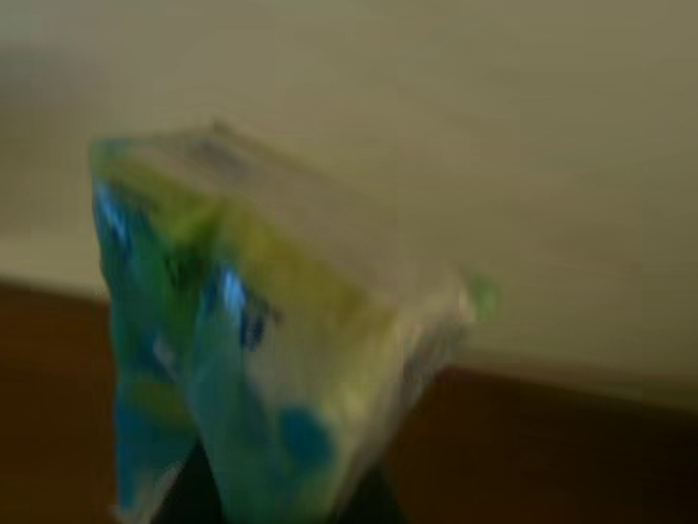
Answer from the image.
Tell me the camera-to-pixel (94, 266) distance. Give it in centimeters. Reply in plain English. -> Roughly 27.3 cm from the viewpoint.
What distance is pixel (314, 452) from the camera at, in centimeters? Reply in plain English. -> Looks like 6.6 cm.
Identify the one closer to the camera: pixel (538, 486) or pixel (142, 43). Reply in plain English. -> That would be pixel (142, 43).
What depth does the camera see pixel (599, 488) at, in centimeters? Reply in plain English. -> The depth is 39.8 cm.
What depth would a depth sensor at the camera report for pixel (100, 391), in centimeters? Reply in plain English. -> The camera is 27.0 cm from pixel (100, 391).
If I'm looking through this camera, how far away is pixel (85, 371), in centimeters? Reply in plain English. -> Roughly 27.0 cm.
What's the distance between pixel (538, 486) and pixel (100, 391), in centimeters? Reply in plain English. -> Around 25.2 cm, point to point.
